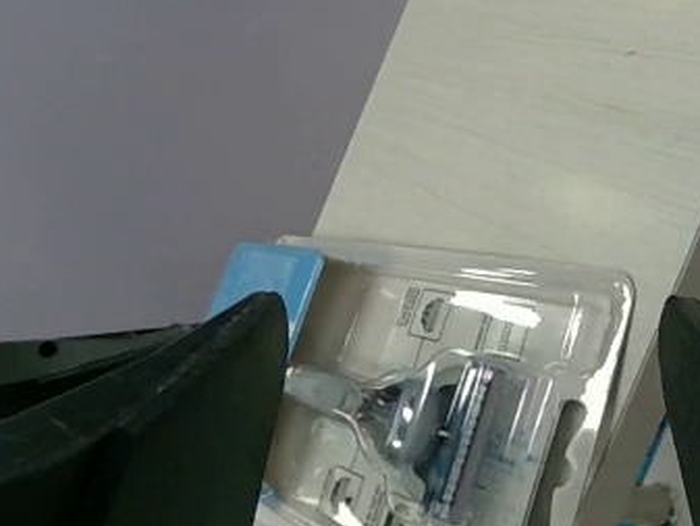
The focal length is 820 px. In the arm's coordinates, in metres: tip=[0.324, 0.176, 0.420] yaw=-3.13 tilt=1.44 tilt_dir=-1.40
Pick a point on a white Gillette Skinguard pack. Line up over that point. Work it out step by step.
White Gillette Skinguard pack: at (451, 377)
Where the gripper would land: (687, 367)
Error right in the image ≈ -0.076 m
Error up in the image ≈ 0.013 m
Image right, in the arm's axes = (cos(yaw), sin(yaw)) = (cos(-3.13), sin(-3.13)) = (-1.000, -0.012)
Image up, in the arm's axes = (-sin(yaw), cos(yaw)) = (0.012, -1.000)
Move = error right × image right + error up × image up = -0.076 × (-1.000, -0.012) + 0.013 × (0.012, -1.000) = (0.076, -0.012) m
Goal = tip + move = (0.324, 0.176) + (0.076, -0.012) = (0.400, 0.164) m
Length of the move = √(0.076² + (-0.012)²) = 0.077 m
Lined up before the move (within 0.02 m)? 0.077 ≥ 0.02, so no
